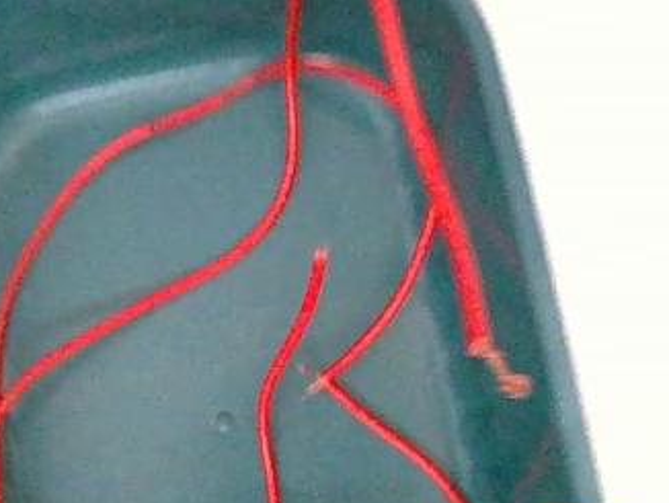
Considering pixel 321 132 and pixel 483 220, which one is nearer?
pixel 483 220

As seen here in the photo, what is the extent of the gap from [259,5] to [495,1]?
0.261 feet

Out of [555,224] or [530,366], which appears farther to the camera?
[555,224]

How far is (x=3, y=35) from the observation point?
21.6 centimetres

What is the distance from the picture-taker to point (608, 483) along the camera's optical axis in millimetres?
240

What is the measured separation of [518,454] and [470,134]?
0.079 m

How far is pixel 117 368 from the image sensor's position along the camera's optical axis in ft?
0.776

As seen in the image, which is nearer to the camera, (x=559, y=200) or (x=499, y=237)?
(x=499, y=237)

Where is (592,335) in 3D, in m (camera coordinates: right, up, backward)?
(0.075, -0.025, -0.246)

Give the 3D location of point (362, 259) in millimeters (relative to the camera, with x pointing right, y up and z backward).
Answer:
(8, -3, -243)

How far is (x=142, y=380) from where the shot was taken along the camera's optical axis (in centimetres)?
23.6

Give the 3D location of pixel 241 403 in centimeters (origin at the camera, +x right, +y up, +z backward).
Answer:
(-2.8, -4.5, -23.6)

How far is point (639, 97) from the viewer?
0.848 feet

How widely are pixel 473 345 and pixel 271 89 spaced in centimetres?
9.9

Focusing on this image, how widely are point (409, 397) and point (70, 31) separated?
144 millimetres

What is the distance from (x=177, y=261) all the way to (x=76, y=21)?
7.5cm

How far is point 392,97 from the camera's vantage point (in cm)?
24.4

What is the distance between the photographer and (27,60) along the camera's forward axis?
23.1 centimetres

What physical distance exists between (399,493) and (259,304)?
0.068 meters

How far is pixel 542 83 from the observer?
0.848ft

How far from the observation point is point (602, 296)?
0.815 feet
